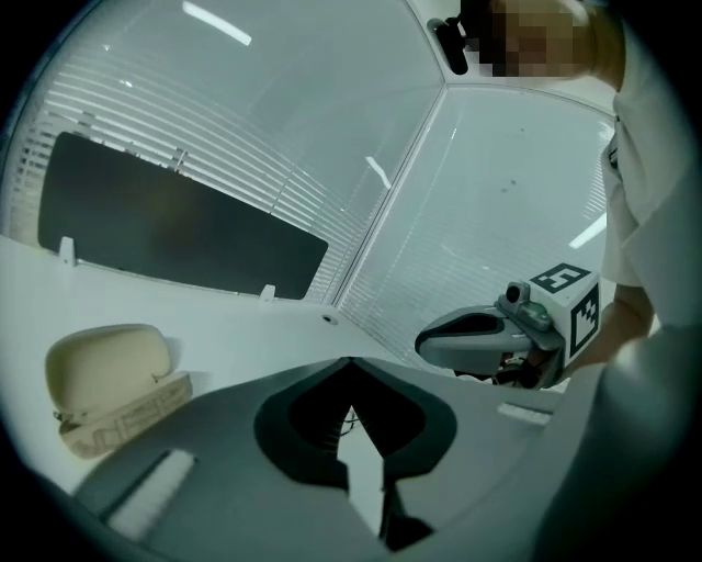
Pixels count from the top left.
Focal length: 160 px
[request] Which of point x=484, y=348 and point x=440, y=312 is at the front, depth-wise? Reply in plain English.
[reply] Closer: point x=484, y=348
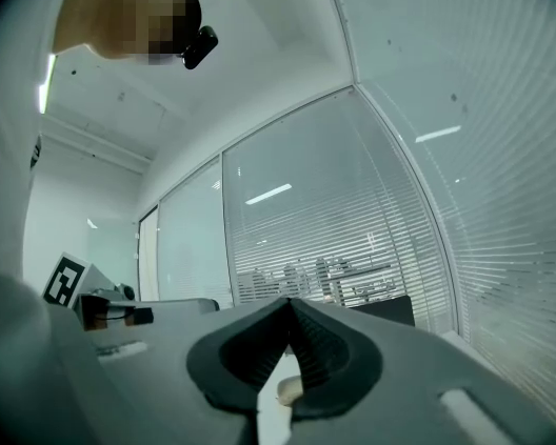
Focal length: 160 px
[request] Which of point x=249, y=108 and point x=226, y=253 is at the front, depth-wise? Reply in plain English.
[reply] Closer: point x=226, y=253
